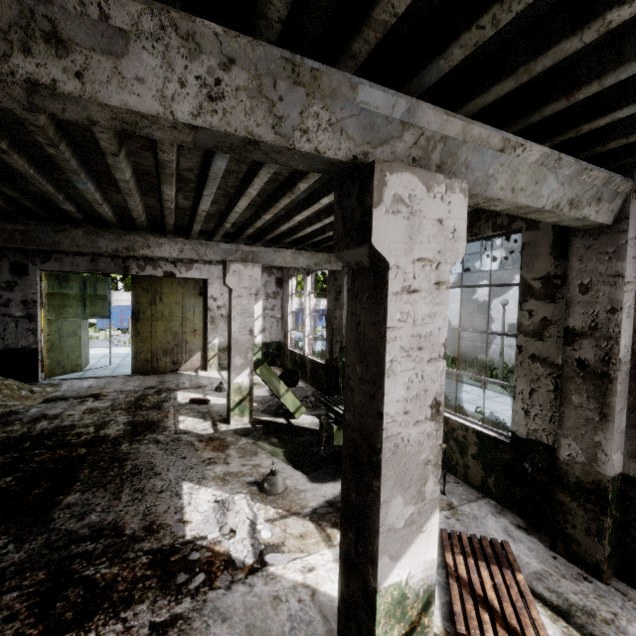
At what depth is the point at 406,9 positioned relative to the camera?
1.78 meters

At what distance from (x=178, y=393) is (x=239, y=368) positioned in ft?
12.5

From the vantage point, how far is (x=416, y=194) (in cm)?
215

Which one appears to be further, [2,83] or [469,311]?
[469,311]

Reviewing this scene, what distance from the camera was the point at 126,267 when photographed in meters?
12.0

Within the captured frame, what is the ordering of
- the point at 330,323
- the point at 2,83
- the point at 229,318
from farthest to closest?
the point at 330,323 → the point at 229,318 → the point at 2,83

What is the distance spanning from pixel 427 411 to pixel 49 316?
45.7 ft

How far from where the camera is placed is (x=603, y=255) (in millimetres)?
3514

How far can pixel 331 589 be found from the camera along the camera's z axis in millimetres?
3354

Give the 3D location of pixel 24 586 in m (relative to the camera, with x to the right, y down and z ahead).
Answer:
(-3.04, 2.79, 3.29)

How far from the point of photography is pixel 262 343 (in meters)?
14.3

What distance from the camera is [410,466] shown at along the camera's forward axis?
226 cm

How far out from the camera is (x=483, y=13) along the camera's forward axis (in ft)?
5.30

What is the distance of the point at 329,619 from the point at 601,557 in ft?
10.1

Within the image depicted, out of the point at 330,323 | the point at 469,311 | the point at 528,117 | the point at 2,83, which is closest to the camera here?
the point at 2,83

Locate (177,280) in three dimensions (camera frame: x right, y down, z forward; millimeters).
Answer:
(-5738, -1521, 12977)

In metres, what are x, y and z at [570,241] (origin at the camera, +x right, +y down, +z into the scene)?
(3.03, -0.91, 3.80)

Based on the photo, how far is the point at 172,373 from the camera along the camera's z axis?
12.9m

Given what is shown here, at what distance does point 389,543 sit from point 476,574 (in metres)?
2.15

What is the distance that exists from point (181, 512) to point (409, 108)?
5.41 metres

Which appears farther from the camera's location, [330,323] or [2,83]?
[330,323]

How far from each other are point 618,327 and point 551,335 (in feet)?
2.76

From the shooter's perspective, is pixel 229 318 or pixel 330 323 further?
pixel 330 323
